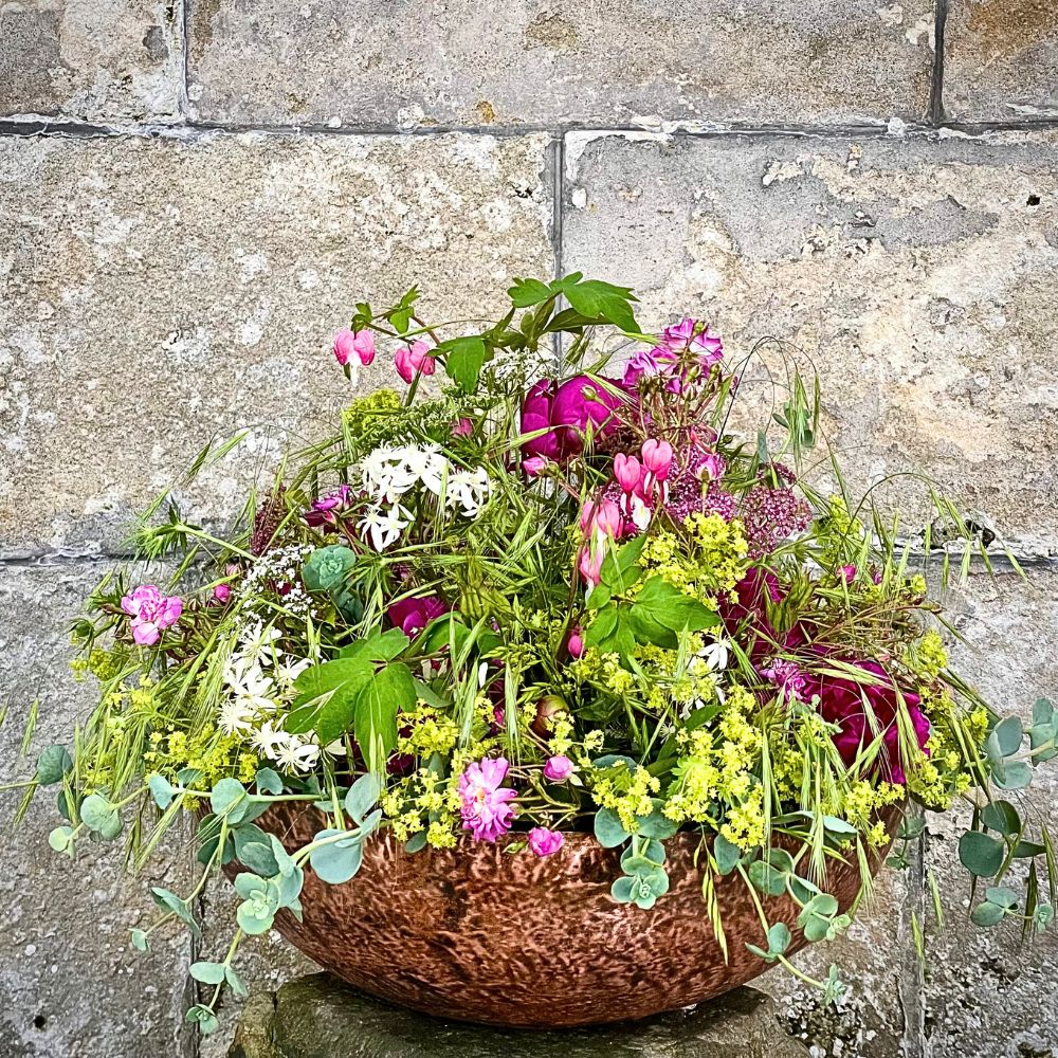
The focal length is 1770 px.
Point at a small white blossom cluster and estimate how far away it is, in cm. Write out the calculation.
Pixel: (265, 699)
Opposite edges: (245, 627), (285, 770)
Size in the image = sqrt((285 - 245)**2 + (770 - 627)**2) = 148 px
True size ~ 8.8 cm
Depth = focal length * true size / size in the image = 1770 * 8.8 / 148 = 105.2 cm
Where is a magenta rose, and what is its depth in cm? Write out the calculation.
Pixel: (861, 722)
Opposite edges: (809, 675), (924, 749)
Size in the image = sqrt((924 - 809)**2 + (749 - 675)**2) = 137 px
True size ~ 8.3 cm
Depth = focal length * true size / size in the image = 1770 * 8.3 / 137 = 107.2 cm
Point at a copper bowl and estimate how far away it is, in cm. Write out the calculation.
Pixel: (529, 930)
Opposite edges: (233, 872), (846, 904)
Size in the image = sqrt((846 - 233)**2 + (904 - 872)**2) = 614 px
True size ~ 35.7 cm
Depth = focal length * true size / size in the image = 1770 * 35.7 / 614 = 102.9 cm
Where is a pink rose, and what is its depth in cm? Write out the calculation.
Pixel: (487, 799)
Opposite edges: (485, 758), (490, 843)
Size in the image = sqrt((490 - 485)**2 + (843 - 758)**2) = 85 px
True size ~ 4.8 cm
Depth = focal length * true size / size in the image = 1770 * 4.8 / 85 = 100.0 cm
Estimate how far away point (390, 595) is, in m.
1.115
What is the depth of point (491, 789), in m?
0.983
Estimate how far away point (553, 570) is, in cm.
113.6
